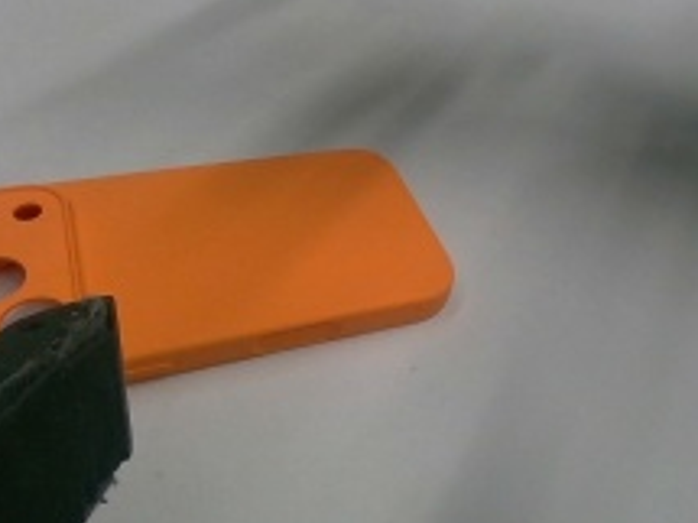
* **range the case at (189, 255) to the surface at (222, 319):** 3 cm
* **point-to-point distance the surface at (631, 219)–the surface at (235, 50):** 18 cm
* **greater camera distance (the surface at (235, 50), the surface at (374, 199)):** the surface at (235, 50)
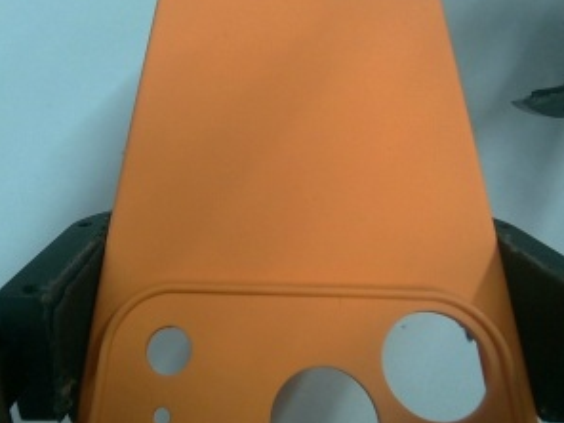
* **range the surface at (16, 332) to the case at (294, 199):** 5 cm
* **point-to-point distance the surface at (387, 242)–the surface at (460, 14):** 19 cm
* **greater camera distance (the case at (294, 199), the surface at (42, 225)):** the surface at (42, 225)
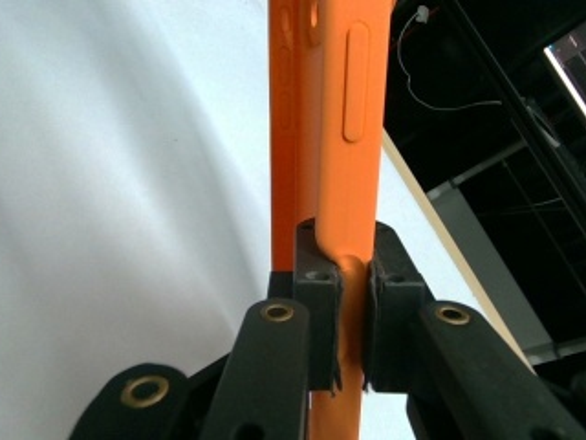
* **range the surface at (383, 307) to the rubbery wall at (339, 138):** 3 cm
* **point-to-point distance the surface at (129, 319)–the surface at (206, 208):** 7 cm
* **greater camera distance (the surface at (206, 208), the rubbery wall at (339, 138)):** the surface at (206, 208)
